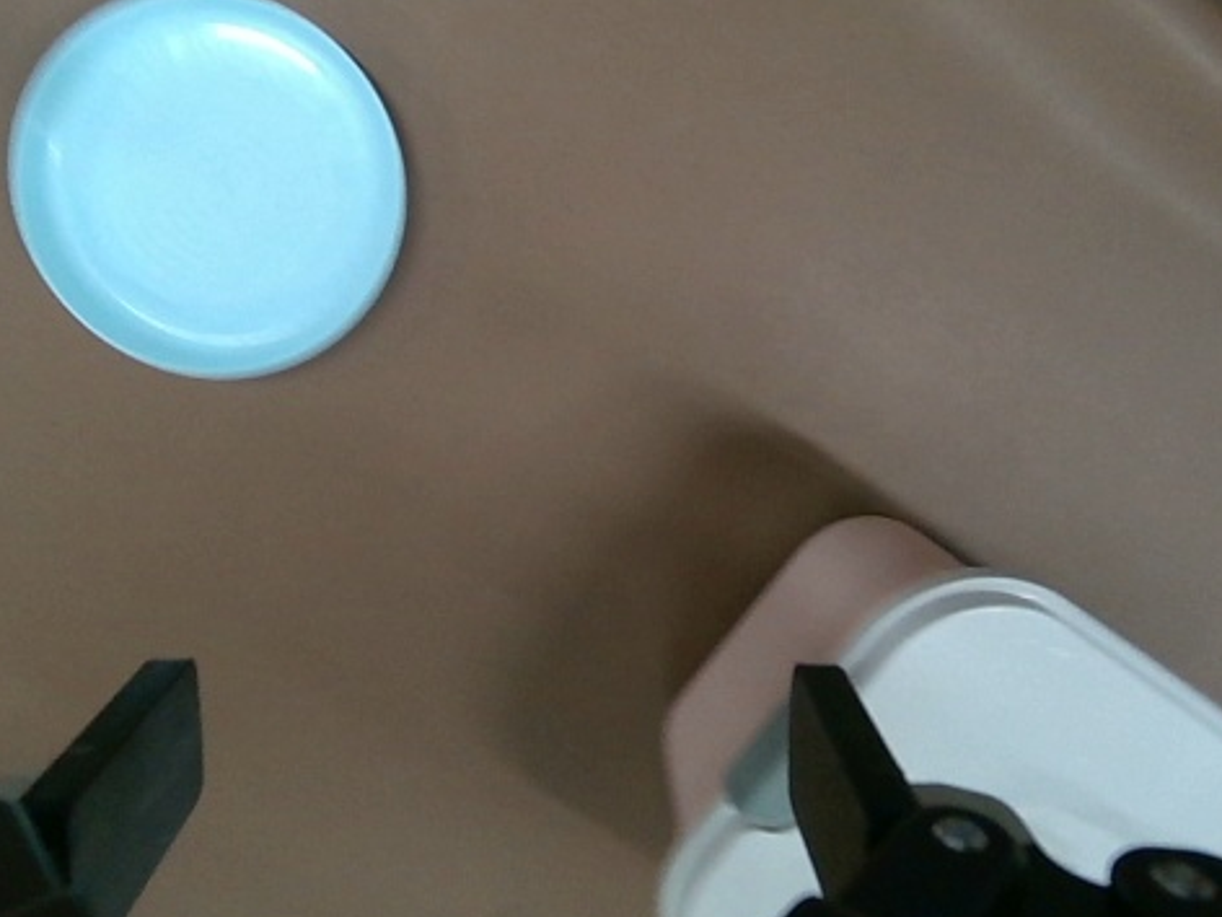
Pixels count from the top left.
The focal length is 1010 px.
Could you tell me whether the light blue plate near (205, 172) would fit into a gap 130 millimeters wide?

No.

